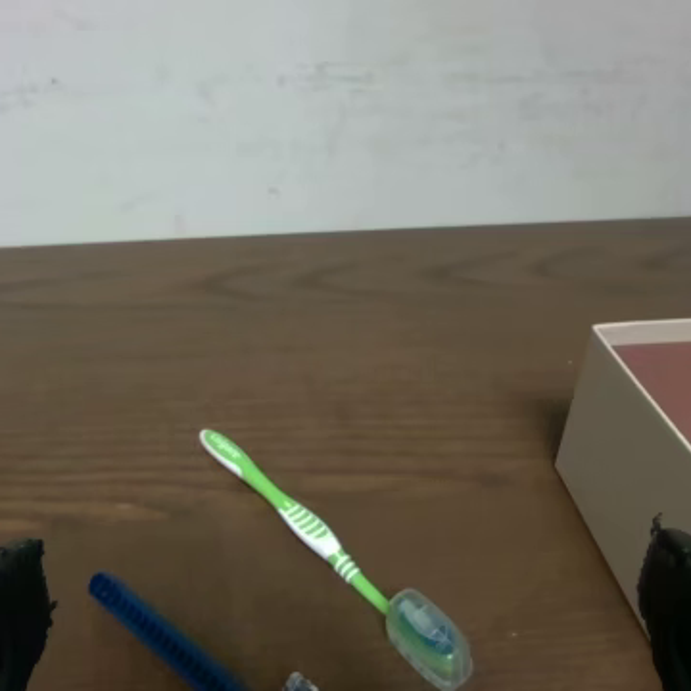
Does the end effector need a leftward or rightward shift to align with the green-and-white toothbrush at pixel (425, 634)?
Right, I think.
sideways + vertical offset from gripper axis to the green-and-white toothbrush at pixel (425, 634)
Move the gripper 36 millimetres to the right and 130 millimetres down.
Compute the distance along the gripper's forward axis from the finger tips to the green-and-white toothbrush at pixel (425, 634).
93 millimetres from the fingertips.
